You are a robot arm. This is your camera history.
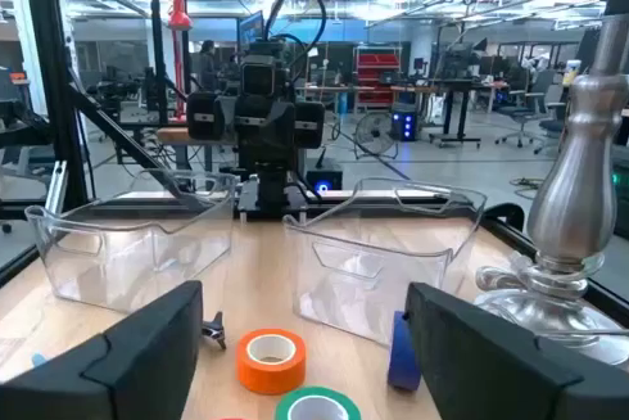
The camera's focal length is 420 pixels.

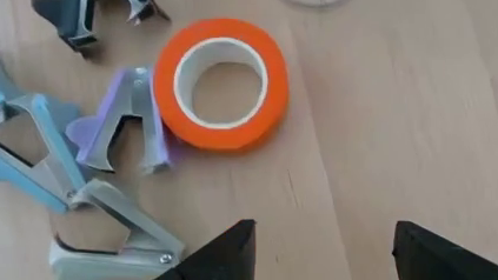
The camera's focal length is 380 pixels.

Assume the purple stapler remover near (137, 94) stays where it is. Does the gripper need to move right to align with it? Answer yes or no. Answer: no
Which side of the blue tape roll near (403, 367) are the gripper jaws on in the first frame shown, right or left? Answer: left
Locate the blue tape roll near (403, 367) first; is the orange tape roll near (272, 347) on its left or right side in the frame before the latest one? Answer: left
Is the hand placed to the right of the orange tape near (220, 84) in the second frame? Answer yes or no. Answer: yes
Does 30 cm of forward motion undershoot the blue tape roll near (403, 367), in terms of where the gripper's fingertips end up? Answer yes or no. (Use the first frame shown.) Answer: no
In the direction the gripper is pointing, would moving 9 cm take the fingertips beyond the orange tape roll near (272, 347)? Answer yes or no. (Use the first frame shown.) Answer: no
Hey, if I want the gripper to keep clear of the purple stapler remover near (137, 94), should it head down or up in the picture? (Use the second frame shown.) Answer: down
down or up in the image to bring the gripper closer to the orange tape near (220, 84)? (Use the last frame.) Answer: up
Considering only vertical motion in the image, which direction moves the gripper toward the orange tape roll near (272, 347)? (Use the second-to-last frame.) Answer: down
